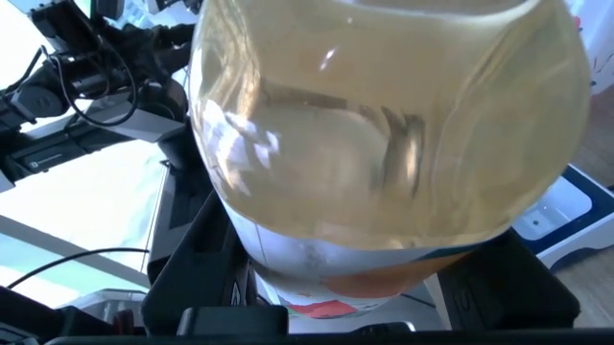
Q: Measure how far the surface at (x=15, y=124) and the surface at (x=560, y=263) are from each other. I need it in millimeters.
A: 713
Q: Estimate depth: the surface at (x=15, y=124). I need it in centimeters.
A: 45.9
